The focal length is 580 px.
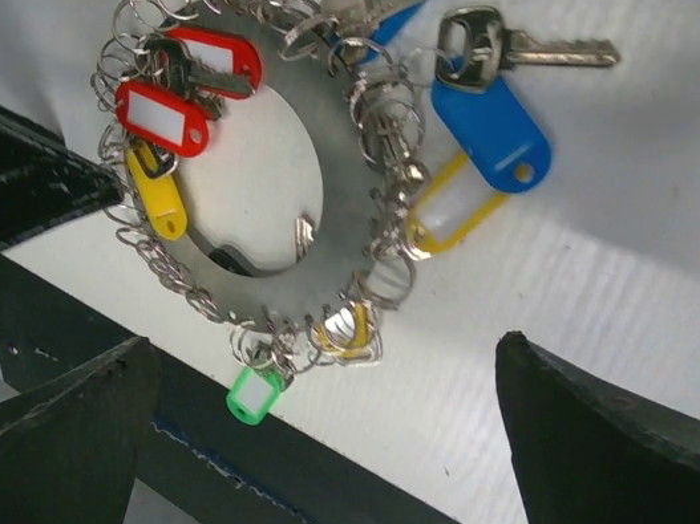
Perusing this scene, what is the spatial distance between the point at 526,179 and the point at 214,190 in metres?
0.14

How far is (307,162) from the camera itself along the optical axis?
0.744ft

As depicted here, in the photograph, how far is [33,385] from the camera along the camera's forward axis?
41.1 centimetres

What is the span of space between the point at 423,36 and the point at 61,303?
281mm

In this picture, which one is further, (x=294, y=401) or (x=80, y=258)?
(x=80, y=258)

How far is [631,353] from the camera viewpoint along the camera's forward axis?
0.19 meters

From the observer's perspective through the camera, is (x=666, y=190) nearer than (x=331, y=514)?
Yes

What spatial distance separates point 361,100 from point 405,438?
14.5 cm

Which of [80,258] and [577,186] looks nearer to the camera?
[577,186]

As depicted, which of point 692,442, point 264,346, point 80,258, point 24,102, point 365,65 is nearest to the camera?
point 692,442

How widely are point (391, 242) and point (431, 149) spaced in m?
0.04

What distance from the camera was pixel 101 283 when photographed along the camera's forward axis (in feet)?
1.06

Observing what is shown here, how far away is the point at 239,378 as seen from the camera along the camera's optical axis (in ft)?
0.94

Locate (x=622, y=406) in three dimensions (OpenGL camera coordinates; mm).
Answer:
(45, -24, -95)

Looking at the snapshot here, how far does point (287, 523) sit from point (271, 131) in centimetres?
22.2

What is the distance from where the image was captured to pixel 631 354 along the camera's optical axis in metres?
0.19

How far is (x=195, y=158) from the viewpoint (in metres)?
0.25

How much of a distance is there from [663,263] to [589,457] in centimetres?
10.4

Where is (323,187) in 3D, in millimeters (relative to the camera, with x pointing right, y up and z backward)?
(-10, 28, -217)

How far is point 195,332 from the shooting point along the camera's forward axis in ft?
0.97

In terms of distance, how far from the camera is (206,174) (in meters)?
0.25

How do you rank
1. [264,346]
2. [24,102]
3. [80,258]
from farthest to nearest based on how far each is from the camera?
[80,258], [24,102], [264,346]

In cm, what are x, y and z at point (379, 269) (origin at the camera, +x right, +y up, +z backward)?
(1.1, -0.3, -22.7)
